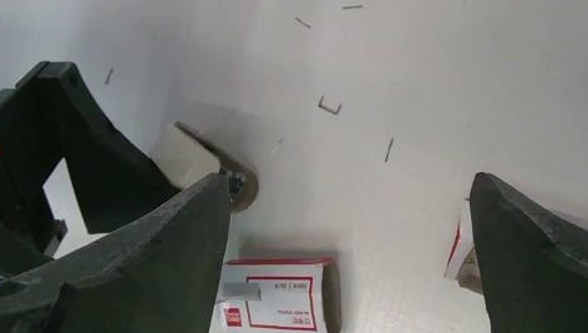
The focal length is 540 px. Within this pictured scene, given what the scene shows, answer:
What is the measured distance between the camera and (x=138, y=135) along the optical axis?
373mm

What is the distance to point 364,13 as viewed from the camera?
27.8cm

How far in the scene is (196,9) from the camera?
1.154 feet

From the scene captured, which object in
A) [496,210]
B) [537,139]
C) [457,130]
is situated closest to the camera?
[496,210]

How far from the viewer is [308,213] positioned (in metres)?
0.289

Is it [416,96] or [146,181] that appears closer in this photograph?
[416,96]

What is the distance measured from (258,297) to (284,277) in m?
0.019

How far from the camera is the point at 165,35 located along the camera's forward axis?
1.202ft

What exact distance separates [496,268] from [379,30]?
0.583 ft

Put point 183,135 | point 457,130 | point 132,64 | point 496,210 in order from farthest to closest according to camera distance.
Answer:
1. point 132,64
2. point 183,135
3. point 457,130
4. point 496,210

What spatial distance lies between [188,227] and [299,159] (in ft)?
0.598

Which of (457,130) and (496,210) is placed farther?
(457,130)

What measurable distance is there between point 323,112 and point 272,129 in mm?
35

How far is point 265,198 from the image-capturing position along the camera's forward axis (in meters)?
0.306

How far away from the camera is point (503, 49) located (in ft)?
0.766

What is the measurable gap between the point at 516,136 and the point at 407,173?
5.5 centimetres

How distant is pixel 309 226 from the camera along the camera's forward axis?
0.947ft

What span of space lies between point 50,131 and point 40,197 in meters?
0.034

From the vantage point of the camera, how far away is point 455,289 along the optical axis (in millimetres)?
241

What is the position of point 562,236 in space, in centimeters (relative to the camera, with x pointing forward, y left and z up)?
(9.4, -4.9, -1.3)

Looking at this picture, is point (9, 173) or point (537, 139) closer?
point (537, 139)

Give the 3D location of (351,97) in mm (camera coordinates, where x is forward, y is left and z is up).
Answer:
(279, -31, 36)

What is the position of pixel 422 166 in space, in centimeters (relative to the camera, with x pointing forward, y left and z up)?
(25.3, -6.2, 0.0)
